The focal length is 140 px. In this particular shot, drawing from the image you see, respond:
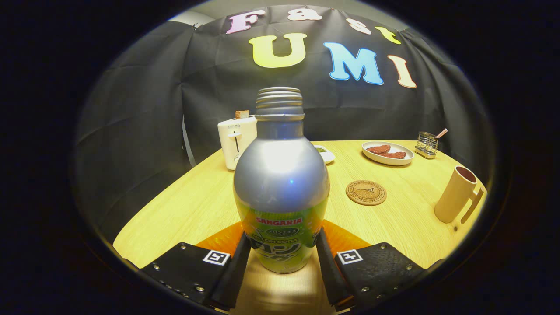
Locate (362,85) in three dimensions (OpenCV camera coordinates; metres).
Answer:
(0.395, -0.449, 0.545)

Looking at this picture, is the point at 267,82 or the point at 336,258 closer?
the point at 336,258

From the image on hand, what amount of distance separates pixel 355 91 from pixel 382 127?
265 millimetres

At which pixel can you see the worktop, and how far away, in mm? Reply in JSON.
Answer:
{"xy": [183, 205], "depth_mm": 232}

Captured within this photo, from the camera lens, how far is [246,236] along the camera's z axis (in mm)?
105

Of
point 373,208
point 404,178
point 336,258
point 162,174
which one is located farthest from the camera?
point 162,174

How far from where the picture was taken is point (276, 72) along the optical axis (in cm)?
54.6

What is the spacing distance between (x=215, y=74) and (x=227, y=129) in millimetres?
543

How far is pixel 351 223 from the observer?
0.18 metres

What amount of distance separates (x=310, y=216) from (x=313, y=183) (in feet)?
0.08

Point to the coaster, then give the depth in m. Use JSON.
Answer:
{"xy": [366, 193], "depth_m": 0.237}

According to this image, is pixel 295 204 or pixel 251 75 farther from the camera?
pixel 251 75

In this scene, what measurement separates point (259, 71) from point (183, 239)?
0.75 m

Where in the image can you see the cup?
[456, 194]

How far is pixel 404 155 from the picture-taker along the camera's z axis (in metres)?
0.34

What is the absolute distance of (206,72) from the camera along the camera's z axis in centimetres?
53.4

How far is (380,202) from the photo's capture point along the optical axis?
0.20 m

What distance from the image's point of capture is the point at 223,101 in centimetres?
60.8

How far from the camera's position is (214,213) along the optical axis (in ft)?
0.71

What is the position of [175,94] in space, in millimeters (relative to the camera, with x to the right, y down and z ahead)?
(-606, -438, 532)
